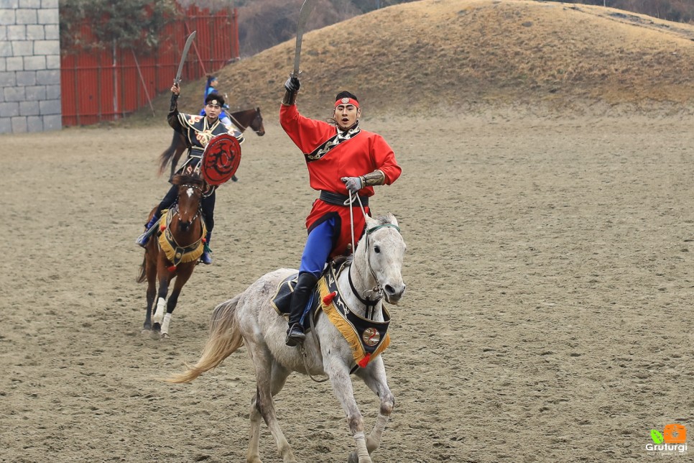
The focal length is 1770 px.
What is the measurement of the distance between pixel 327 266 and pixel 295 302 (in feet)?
1.44

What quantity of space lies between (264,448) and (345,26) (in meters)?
51.6

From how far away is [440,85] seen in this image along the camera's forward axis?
53.6m

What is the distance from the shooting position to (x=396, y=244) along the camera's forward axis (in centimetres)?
986

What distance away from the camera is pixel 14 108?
5484 cm

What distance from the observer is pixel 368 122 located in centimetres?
5059

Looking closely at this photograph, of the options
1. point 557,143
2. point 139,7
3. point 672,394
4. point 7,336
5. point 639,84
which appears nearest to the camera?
point 672,394

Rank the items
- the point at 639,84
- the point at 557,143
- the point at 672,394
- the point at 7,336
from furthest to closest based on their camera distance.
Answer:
the point at 639,84, the point at 557,143, the point at 7,336, the point at 672,394

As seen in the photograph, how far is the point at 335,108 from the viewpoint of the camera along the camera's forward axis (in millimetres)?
11664

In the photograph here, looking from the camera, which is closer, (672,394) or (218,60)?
(672,394)

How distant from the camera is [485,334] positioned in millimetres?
16578

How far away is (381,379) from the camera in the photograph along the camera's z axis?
35.2 feet

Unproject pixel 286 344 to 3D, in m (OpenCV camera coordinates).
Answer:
(-0.39, 0.72, 11.27)

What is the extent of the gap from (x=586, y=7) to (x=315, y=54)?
1005 cm

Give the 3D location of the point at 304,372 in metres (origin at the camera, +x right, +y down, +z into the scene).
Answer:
(-0.28, 0.93, 11.65)

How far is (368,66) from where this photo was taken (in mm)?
57281

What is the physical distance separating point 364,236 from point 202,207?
801 cm

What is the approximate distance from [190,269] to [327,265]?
659 cm

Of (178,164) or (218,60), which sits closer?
(178,164)

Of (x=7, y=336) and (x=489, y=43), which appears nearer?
(x=7, y=336)

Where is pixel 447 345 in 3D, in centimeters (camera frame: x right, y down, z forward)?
(92, 104, 1611)

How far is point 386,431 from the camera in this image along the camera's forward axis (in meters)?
12.6

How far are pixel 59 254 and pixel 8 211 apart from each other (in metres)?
6.75
